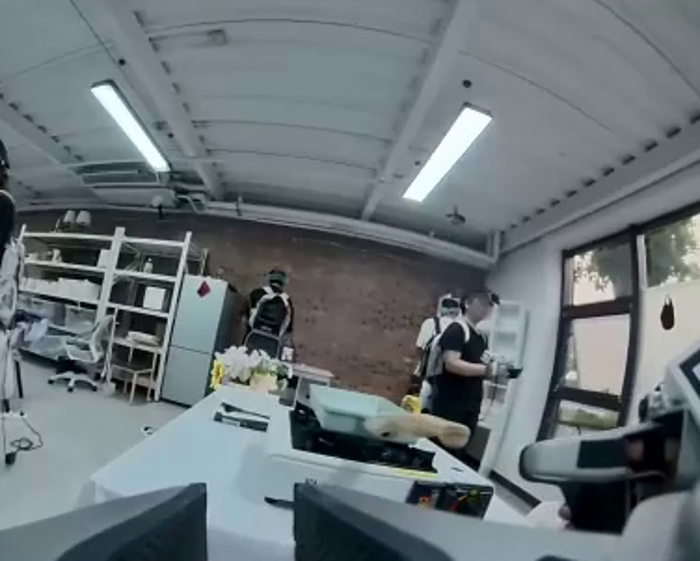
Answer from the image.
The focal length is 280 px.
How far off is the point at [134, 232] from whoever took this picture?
The point at [134, 232] sits about 3357 millimeters away.
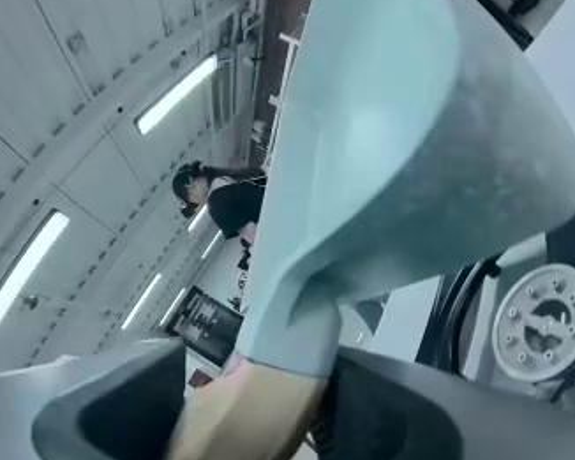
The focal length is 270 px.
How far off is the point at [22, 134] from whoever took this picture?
The point at [22, 134] sits about 1282 millimeters away.
